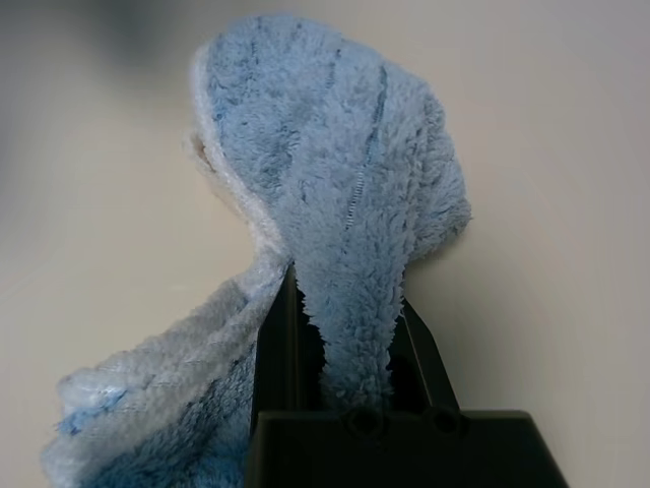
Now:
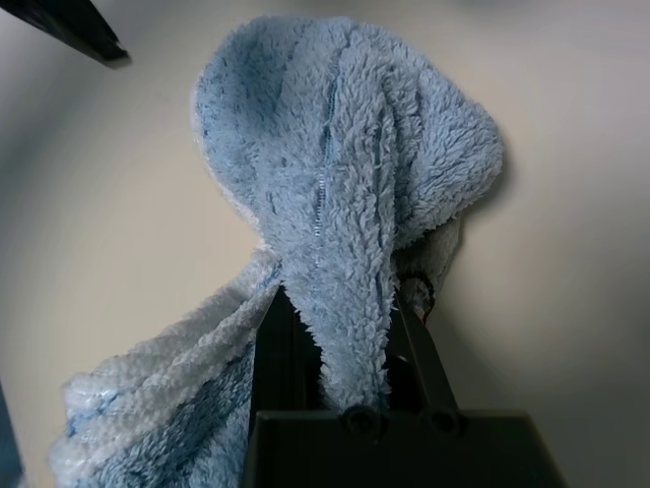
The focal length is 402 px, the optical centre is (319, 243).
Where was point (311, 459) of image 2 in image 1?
on the gripper
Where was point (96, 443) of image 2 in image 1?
moved
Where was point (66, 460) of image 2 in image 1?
moved
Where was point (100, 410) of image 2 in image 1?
moved
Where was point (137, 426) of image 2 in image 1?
moved
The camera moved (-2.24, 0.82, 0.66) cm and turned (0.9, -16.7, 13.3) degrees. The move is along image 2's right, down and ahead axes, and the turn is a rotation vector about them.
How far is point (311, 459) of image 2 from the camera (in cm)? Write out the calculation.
Match in image 1: it moves with the camera, so can't triangulate
Estimated depth: about 6.0 cm
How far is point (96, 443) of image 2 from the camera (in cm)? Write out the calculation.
Match in image 1: it moved, so can't triangulate
Estimated depth: about 9.1 cm
